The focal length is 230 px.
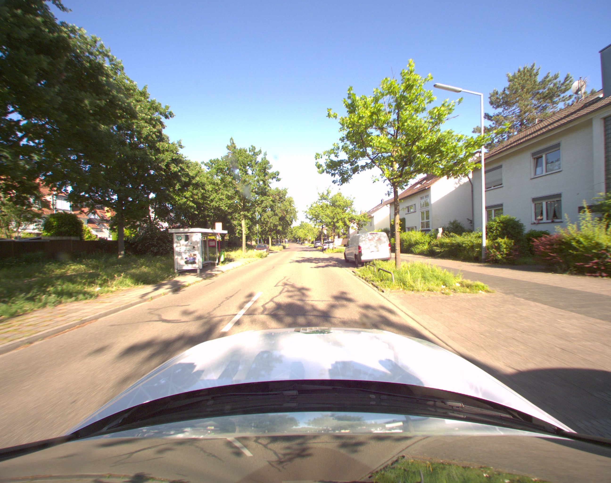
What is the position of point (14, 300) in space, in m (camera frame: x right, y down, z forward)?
(-7.79, 1.58, 6.03)

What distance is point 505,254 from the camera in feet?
34.8

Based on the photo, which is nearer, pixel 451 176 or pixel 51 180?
pixel 451 176

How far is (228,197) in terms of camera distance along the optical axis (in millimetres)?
22696

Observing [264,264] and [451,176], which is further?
[264,264]

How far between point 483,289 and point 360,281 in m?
3.82

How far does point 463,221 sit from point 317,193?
16.9m

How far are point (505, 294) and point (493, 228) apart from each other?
928 centimetres

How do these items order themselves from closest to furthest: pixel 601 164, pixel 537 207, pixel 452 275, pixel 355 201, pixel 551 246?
pixel 452 275 < pixel 551 246 < pixel 601 164 < pixel 537 207 < pixel 355 201

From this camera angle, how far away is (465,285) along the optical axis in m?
6.45

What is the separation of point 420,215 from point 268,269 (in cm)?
2206

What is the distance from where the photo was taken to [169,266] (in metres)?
13.0

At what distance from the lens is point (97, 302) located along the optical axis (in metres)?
6.47

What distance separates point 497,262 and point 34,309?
55.6ft

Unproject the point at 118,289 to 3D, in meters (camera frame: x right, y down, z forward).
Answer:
(-6.85, 1.76, 8.18)

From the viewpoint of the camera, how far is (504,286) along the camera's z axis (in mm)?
6339

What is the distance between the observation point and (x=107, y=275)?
8383mm

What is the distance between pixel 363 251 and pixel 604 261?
27.0 feet

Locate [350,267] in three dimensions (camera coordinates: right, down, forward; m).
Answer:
(2.36, 1.54, 13.34)

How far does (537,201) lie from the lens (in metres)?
14.1

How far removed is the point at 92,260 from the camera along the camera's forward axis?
57.6 feet

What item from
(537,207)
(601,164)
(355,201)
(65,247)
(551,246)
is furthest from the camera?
(355,201)

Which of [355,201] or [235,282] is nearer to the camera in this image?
[235,282]
